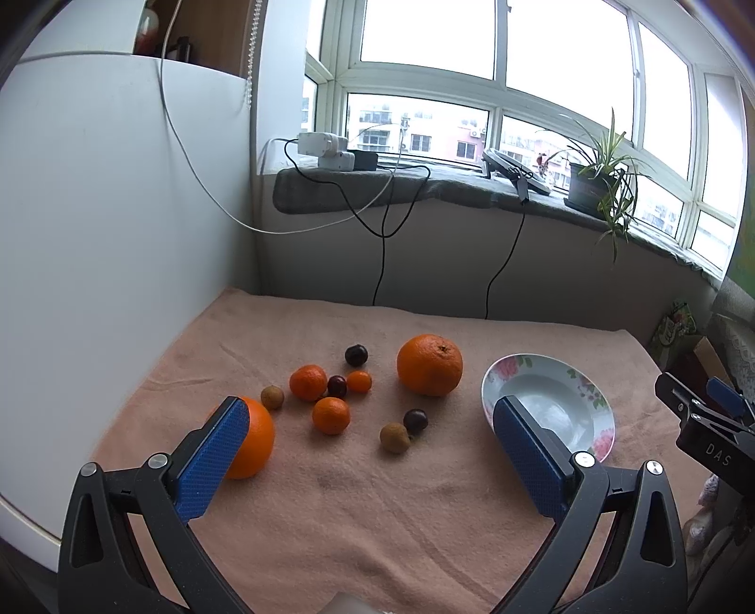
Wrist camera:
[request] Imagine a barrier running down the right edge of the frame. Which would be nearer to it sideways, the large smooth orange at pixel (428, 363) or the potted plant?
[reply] the potted plant
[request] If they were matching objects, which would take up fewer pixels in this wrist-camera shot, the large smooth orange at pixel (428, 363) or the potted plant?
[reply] the potted plant
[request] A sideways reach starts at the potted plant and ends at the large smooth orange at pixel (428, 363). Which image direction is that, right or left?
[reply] left
